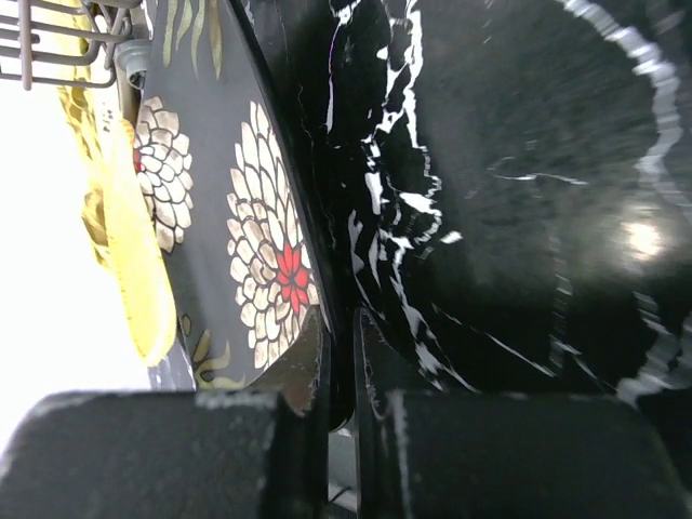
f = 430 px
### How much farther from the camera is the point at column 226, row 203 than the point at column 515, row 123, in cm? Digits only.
11.9

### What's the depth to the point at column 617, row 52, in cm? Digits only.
8.1

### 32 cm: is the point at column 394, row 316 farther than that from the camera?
no

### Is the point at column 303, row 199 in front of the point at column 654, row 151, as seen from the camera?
no

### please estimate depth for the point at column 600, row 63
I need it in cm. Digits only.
8.4

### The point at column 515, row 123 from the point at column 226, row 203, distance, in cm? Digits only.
15.8

